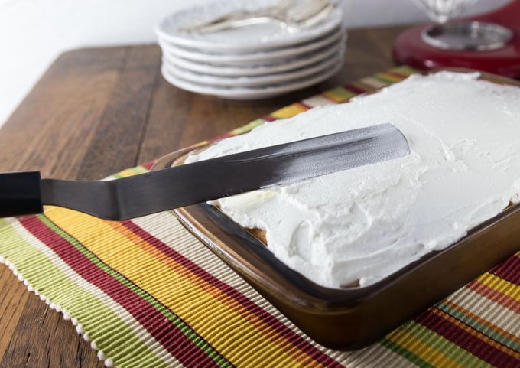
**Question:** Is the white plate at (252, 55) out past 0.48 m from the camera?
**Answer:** Yes.

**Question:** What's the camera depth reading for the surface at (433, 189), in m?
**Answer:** 0.646

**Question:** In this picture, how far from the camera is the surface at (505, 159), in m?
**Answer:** 0.674

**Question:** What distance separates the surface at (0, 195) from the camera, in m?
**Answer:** 0.601

